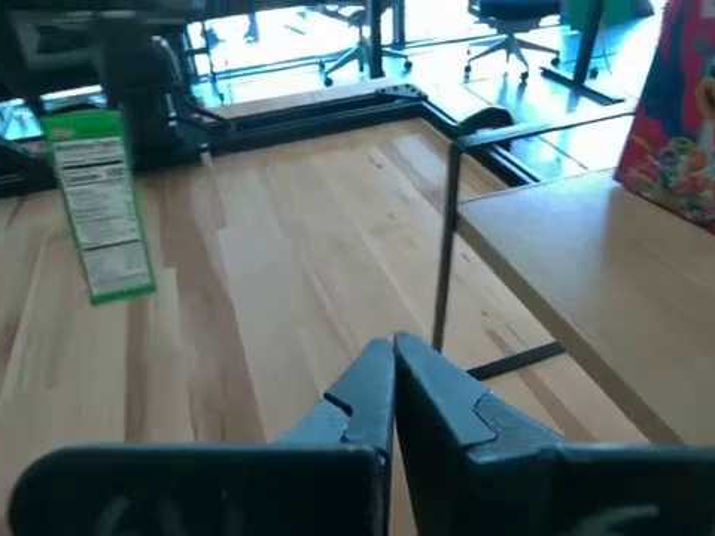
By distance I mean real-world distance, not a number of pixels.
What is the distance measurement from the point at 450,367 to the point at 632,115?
0.216 metres

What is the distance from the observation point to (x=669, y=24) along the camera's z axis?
0.206 m

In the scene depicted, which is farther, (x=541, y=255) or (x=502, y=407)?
(x=541, y=255)

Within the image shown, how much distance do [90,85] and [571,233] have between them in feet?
3.218

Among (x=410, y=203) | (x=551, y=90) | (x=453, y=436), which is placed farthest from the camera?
(x=551, y=90)

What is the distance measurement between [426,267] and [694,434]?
307 mm

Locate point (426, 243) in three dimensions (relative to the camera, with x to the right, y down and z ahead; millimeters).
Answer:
(67, -24, 472)

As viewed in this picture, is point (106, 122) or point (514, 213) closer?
point (514, 213)

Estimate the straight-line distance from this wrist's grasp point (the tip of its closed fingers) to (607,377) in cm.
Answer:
9.6

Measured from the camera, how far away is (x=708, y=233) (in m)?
0.217

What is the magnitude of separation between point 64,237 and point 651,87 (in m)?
0.532

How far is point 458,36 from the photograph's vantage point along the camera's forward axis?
132.92 inches

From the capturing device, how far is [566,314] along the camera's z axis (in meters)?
0.182

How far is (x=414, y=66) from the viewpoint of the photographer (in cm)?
334.5

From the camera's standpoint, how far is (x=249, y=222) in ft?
1.687

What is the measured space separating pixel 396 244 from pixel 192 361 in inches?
8.54

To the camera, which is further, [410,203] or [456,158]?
[410,203]

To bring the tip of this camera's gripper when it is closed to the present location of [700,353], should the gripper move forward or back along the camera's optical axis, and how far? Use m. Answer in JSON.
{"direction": "forward", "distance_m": 0.056}

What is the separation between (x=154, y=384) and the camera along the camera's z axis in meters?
0.348

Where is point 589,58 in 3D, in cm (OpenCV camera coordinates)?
(146.0, -132.1, 306.6)

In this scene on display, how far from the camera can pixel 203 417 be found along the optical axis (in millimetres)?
325

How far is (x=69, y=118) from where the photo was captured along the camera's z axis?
30.4 centimetres

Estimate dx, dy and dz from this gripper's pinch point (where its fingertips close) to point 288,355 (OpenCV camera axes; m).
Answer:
(-0.061, 0.048, 0.258)

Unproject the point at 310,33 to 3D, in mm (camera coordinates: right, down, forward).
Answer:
(-339, -1686, 3456)

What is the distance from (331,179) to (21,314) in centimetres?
34.6

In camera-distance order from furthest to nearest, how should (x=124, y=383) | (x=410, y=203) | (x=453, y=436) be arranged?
(x=410, y=203) → (x=124, y=383) → (x=453, y=436)

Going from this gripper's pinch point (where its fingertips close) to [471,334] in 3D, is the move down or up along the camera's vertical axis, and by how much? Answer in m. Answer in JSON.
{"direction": "down", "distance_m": 0.033}
